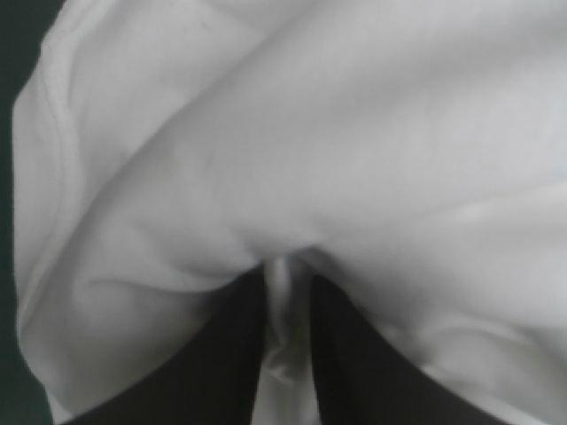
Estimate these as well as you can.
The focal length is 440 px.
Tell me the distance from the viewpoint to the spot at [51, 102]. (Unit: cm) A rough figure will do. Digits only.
11
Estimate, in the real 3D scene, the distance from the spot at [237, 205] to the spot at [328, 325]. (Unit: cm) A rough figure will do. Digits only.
3
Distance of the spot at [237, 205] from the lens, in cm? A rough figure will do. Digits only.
10
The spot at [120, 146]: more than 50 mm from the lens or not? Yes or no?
yes
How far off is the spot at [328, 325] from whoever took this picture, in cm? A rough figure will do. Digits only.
9
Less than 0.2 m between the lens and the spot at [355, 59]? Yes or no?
yes
